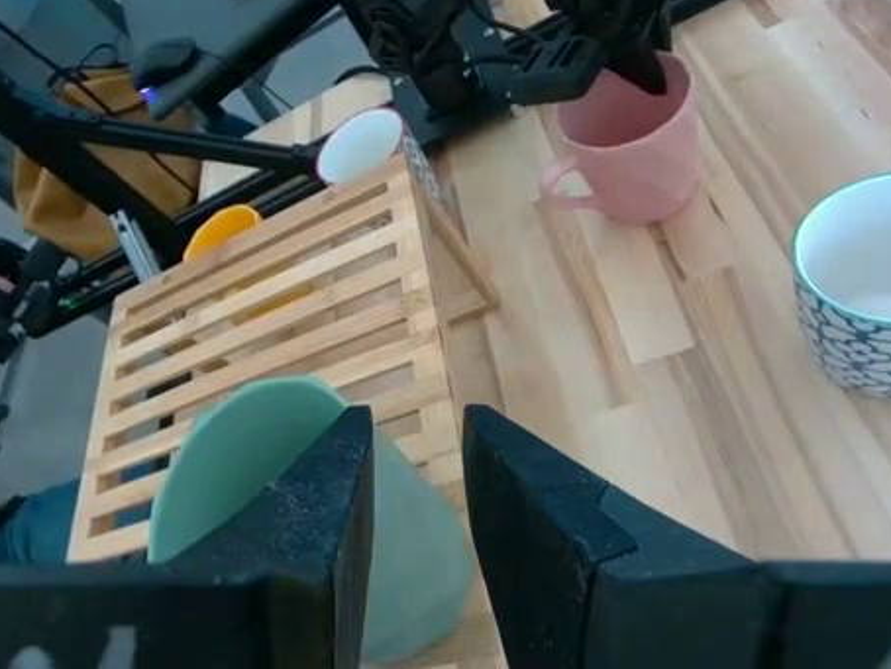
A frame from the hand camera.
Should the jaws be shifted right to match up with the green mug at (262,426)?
No
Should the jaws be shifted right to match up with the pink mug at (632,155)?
Yes
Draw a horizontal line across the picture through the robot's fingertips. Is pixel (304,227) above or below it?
In the picture, pixel (304,227) is above the robot's fingertips.
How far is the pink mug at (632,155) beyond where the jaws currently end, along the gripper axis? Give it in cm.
Estimated 33.3 cm.
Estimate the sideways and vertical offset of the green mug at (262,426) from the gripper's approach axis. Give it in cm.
Move the gripper 4.7 cm to the left and 6.0 cm down.
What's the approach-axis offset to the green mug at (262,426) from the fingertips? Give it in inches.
4.0 in in the pointing direction.
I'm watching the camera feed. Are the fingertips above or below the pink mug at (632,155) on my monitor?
The fingertips appear below the pink mug at (632,155) in the picture.
